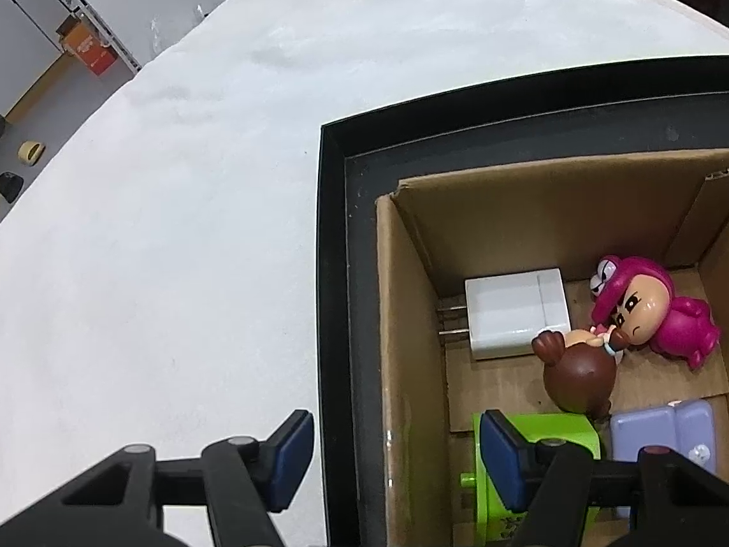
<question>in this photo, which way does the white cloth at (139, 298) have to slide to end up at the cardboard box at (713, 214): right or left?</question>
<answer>Right</answer>
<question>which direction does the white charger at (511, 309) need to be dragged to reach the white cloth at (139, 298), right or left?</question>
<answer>Left</answer>
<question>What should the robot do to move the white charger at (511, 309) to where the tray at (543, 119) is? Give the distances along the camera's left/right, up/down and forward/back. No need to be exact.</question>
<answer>0.04 m to the right; 0.12 m up; 0.06 m forward</answer>
